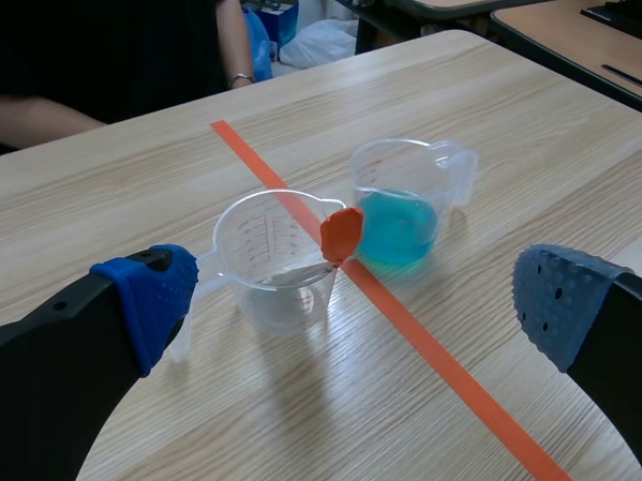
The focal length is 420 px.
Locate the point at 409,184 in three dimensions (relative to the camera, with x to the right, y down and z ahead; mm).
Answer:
(86, -54, 407)

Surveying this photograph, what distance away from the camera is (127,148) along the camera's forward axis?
0.497 meters

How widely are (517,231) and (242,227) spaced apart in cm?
28.6

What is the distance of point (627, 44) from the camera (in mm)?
779

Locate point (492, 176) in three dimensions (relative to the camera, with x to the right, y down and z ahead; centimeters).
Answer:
(20.2, -7.6, 49.5)

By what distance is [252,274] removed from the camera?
367 millimetres

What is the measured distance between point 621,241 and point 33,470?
0.515 metres

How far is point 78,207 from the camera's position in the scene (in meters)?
0.428

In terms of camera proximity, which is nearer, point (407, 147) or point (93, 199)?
point (407, 147)

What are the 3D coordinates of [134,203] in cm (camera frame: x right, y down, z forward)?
(-19.4, -3.9, 43.6)

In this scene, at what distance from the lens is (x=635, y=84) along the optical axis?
677 millimetres

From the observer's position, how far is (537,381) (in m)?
0.324

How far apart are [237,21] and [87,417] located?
35.04 inches

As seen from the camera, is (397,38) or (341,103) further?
(397,38)

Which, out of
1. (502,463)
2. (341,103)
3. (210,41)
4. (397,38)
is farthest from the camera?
(397,38)

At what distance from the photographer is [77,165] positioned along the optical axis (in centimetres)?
47.1

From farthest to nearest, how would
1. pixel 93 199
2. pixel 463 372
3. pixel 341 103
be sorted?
pixel 341 103 > pixel 93 199 > pixel 463 372

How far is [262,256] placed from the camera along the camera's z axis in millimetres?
363

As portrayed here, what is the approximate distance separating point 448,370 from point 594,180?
0.335 metres

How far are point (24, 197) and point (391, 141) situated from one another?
37.9cm

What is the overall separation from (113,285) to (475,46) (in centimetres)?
81.8

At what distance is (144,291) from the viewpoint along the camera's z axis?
0.089 meters

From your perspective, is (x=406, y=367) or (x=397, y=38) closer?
(x=406, y=367)
